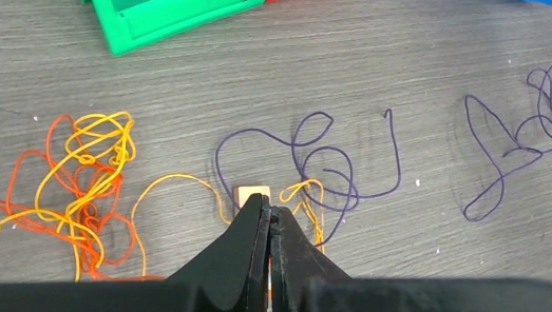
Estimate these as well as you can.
Give the depth of pixel (x=367, y=45) relative to the camera.
Options: 239 mm | 404 mm
404 mm
Give the depth of pixel (x=436, y=127) relative to the camera.
Options: 417 mm | 696 mm | 249 mm
417 mm
Give the depth of pixel (x=268, y=136) relative to the camera.
Options: 361 mm | 520 mm
361 mm
Give the depth of pixel (x=326, y=183) relative to the camera.
Options: 372 mm | 172 mm | 80 mm | 805 mm
372 mm
Give the depth of pixel (x=387, y=268) relative to the camera.
Options: 106 mm | 200 mm | 56 mm | 380 mm
380 mm
Give the depth of pixel (x=517, y=94) relative to the camera.
Options: 212 mm | 456 mm
456 mm
